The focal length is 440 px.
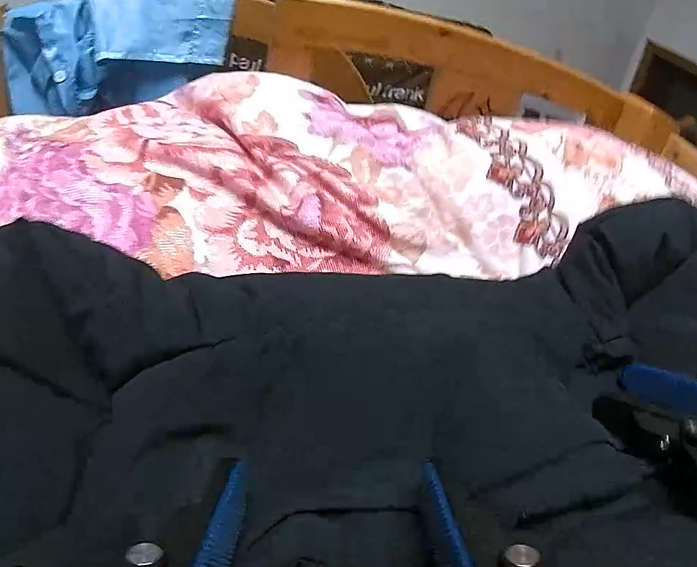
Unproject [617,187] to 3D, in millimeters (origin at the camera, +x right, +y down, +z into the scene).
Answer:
(215, -85, 303)

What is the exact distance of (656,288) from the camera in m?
0.216

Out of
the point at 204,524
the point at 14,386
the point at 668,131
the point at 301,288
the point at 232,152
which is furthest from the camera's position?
the point at 668,131

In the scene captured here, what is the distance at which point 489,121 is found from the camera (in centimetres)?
34.1

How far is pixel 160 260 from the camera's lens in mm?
230

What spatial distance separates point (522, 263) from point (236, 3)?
68.5 centimetres

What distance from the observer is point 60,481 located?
0.093 m

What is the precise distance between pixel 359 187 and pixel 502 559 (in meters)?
0.253

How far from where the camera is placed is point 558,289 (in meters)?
0.218

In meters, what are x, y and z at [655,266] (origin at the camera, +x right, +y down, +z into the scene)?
(0.183, -0.017, 0.218)

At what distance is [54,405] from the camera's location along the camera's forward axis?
4.27 inches

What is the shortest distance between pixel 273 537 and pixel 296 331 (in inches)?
2.68

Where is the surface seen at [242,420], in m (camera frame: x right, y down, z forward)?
(-0.031, 0.039, 0.119)

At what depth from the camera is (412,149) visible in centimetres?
32.5

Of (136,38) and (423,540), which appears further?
(136,38)

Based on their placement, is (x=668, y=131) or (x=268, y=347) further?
(x=668, y=131)

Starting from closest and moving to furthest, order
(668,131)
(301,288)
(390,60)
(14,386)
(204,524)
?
(204,524) → (14,386) → (301,288) → (390,60) → (668,131)

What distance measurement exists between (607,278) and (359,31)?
0.329 meters

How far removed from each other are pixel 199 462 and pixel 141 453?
0.018 meters

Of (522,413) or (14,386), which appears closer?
(14,386)

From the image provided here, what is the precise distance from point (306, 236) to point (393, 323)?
12.9 centimetres

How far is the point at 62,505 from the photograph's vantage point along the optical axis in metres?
0.089

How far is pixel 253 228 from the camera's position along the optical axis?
0.260m
